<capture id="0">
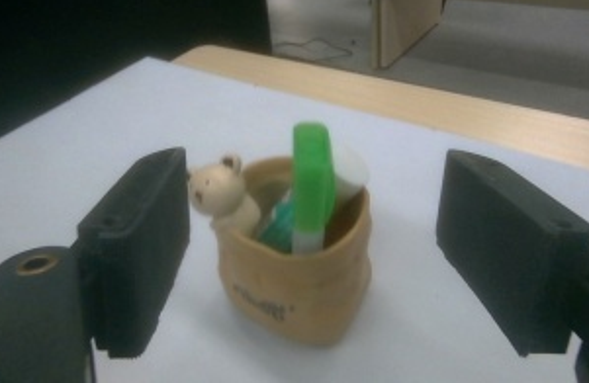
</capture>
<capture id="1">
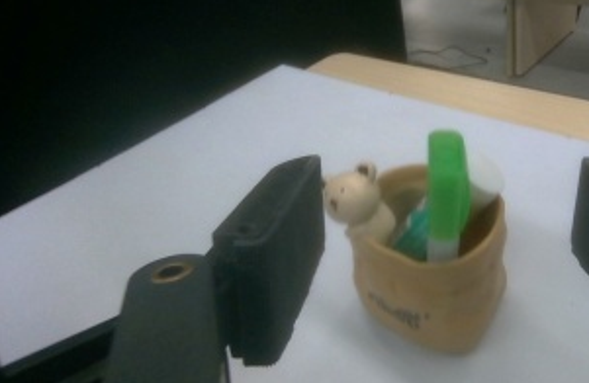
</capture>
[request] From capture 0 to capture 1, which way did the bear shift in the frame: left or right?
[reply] Right.
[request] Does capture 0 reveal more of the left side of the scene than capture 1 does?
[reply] No.
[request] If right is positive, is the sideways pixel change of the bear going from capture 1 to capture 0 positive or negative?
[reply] Negative.
